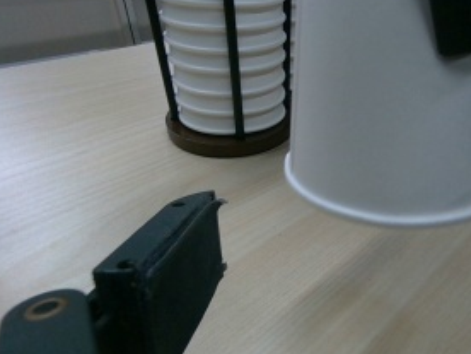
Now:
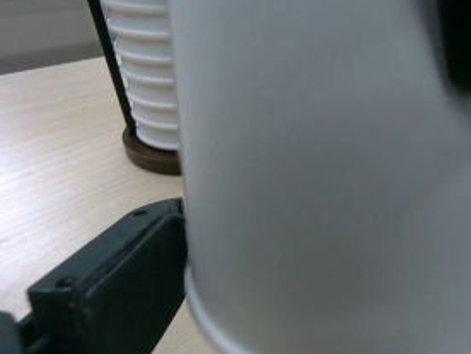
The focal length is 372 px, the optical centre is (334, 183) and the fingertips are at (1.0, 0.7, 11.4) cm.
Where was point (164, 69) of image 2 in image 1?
[213, 59]
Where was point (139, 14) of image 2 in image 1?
[192, 8]
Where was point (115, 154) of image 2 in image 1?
[157, 137]
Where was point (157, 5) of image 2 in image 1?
[213, 0]
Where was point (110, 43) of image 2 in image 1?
[160, 33]
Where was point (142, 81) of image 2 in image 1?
[189, 69]
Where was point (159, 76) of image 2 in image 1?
[206, 65]
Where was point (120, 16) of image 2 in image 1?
[172, 8]
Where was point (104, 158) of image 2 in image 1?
[147, 141]
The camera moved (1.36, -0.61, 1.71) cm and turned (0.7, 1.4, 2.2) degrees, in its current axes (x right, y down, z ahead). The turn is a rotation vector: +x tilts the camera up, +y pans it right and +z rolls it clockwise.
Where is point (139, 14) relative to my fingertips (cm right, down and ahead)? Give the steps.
In image 1: (192, 8)
Lens distortion: small
With the camera's turn undone = (192, 8) rotated by (-0.7, -1.4, -2.2) degrees = (176, 18)
Disparity in x = 176 - 139 = 37 px
Pixels from centre = 176 - 334 = -158 px
Depth = (focal length * move right - pixels from centre * move ahead) / disparity = (372 * 1.36 - (-158) * 1.71) / 37 = (505.92 - (-270.18)) / 37 = 776.1 / 37 = 21.0 cm
Right of the camera ≈ -11.2 cm
Down from the camera ≈ -9.6 cm
From the fingertips = (right, down, depth) - fingertips = (-11.2, -9.6, 21.0) - (1.0, 0.7, 11.4) = (-12.2, -10.3, 9.6) cm
Between the fingers? no
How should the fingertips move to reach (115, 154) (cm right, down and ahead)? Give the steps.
In image 1: (157, 137)
Lens distortion: small
With the camera's turn undone = (157, 137) rotated by (-0.7, -1.4, -2.2) degrees = (144, 148)
Disparity in x = 144 - 115 = 29 px
Pixels from centre = 144 - 334 = -190 px
Depth = (focal length * move right - pixels from centre * move ahead) / disparity = (372 * 1.36 - (-190) * 1.71) / 29 = (505.92 - (-324.9)) / 29 = 830.82 / 29 = 28.6 cm
Right of the camera ≈ -17.0 cm
Down from the camera ≈ -2.2 cm
From the fingertips = (right, down, depth) - fingertips = (-17.0, -2.2, 28.6) - (1.0, 0.7, 11.4) = (-18.0, -2.9, 17.2) cm
Between the fingers? no
